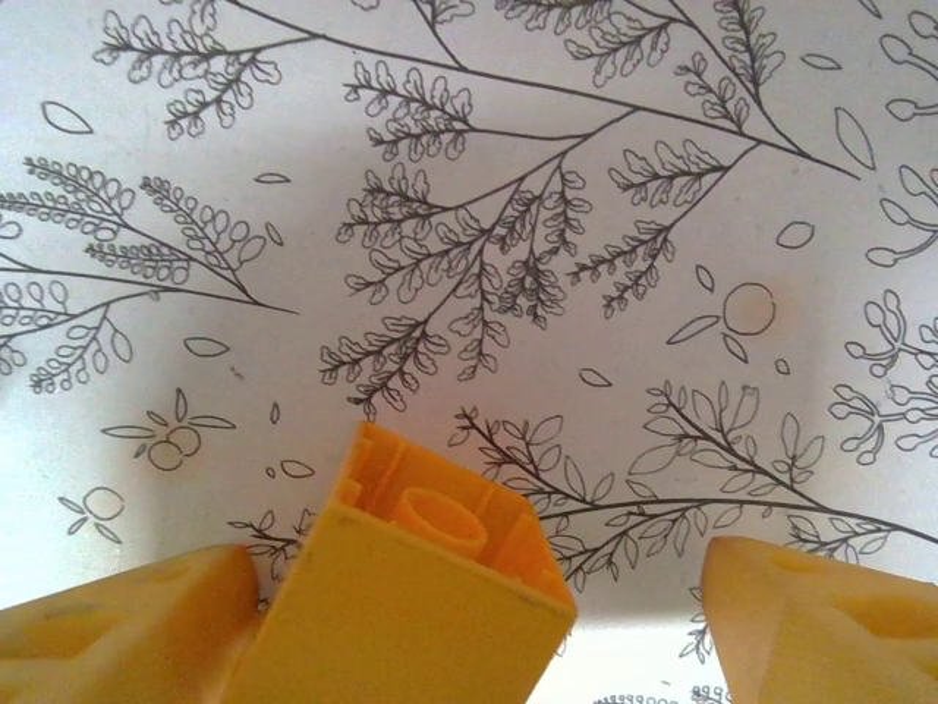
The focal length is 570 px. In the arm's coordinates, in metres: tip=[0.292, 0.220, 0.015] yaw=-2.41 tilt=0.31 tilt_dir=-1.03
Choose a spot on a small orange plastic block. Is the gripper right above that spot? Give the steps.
Small orange plastic block: at (425, 593)
Going straight down, the gripper lands at: (480, 569)
Gap right in the picture ≈ -0.008 m
Gap up in the picture ≈ 0.013 m (measured parallel to the ground, though from here the point appears below the landing spot)
Picture right, in the arm's axes = (cos(yaw), sin(yaw)) = (cos(-2.41), sin(-2.41)) = (-0.744, -0.668)
Picture up, in the arm's axes = (-sin(yaw), cos(yaw)) = (0.668, -0.744)
Move = gap right × picture right + gap up × picture up = -0.008 × (-0.744, -0.668) + 0.013 × (0.668, -0.744) = (0.015, -0.004) m
New position = tip + move = (0.292, 0.220) + (0.015, -0.004) = (0.307, 0.216) m
Length of the move = √(0.015² + (-0.004)²) = 0.016 m
Lined up (within 0.02 m)? 0.016 < 0.02, so yes
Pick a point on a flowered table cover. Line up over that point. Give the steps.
Flowered table cover: at (604, 245)
Going straight down, the gripper lands at: (480, 569)
Gap right in the picture ≈ 0.021 m
Gap up in the picture ≈ 0.051 m
Picture right, in the arm's axes = (cos(yaw), sin(yaw)) = (cos(-2.41), sin(-2.41)) = (-0.744, -0.668)
Picture up, in the arm's axes = (-sin(yaw), cos(yaw)) = (0.668, -0.744)
Move = gap right × picture right + gap up × picture up = 0.021 × (-0.744, -0.668) + 0.051 × (0.668, -0.744) = (0.018, -0.052) m
New position = tip + move = (0.292, 0.220) + (0.018, -0.052) = (0.310, 0.168) m
Length of the move = √(0.018² + (-0.052)²) = 0.055 m
Lined up already (within 0.02 m)? 0.055 ≥ 0.02, so no
